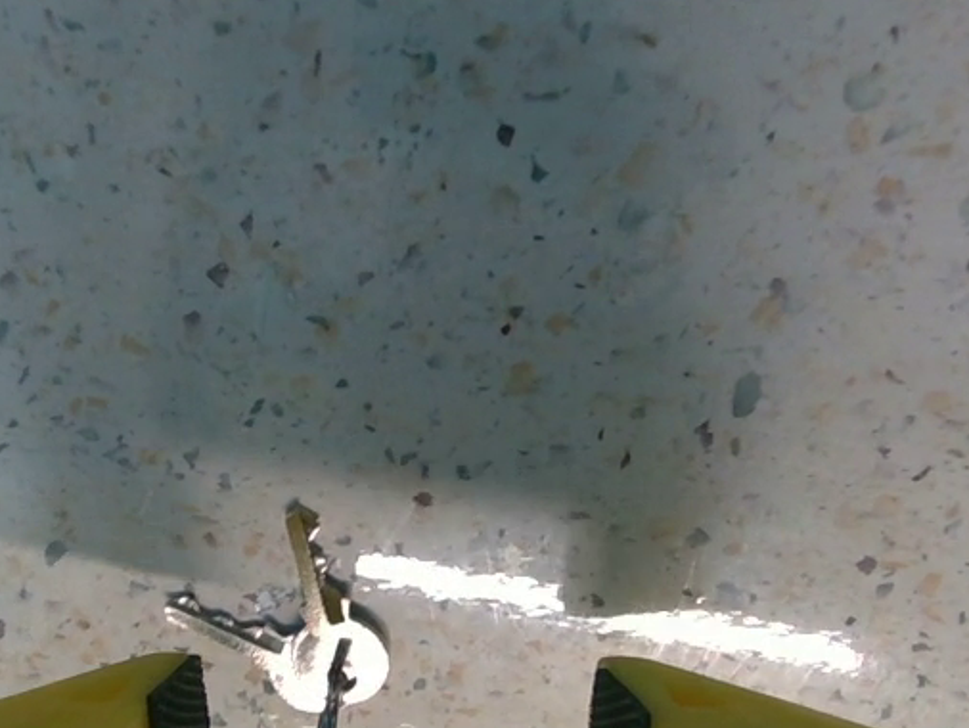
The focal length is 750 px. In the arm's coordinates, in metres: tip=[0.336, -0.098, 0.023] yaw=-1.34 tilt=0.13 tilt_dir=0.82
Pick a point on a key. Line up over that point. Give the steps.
Key: pixel (295, 659)
Spot straight below the gripper: (400, 626)
Offset right in the image ≈ -0.016 m
Offset up in the image ≈ -0.008 m
Image right, in the arm's axes = (cos(yaw), sin(yaw)) = (cos(-1.34), sin(-1.34)) = (0.229, -0.973)
Image up, in the arm's axes = (-sin(yaw), cos(yaw)) = (0.973, 0.229)
Move = offset right × image right + offset up × image up = -0.016 × (0.229, -0.973) + (-0.008) × (0.973, 0.229) = (-0.011, 0.014) m
New position = tip + move = (0.336, -0.098) + (-0.011, 0.014) = (0.325, -0.084) m
Length of the move = √((-0.011)² + 0.014²) = 0.018 m
Lined up before moving (within 0.02 m)? 0.018 < 0.02, so yes
